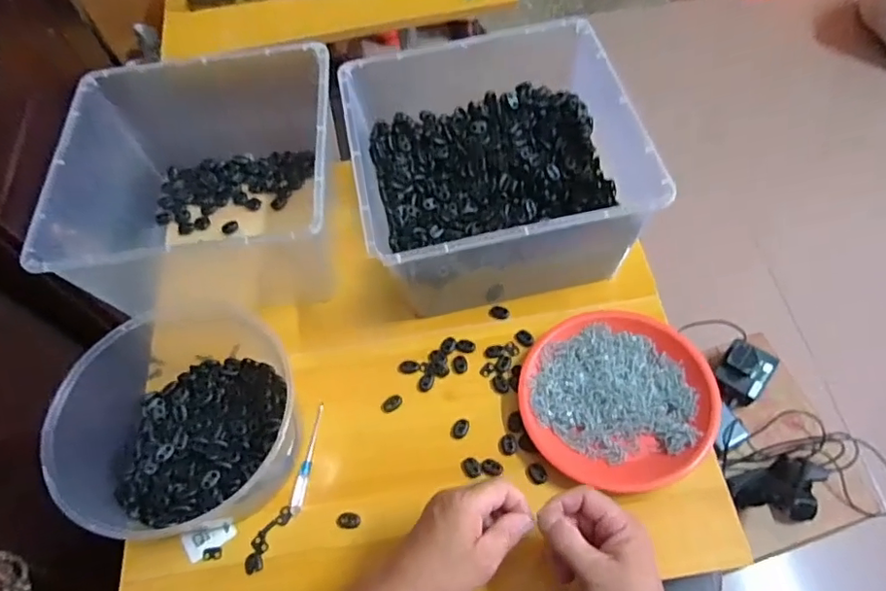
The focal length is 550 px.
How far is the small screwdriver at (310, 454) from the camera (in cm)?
56.5
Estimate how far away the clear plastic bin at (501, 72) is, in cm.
63.2
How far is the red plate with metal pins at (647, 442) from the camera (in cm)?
56.2
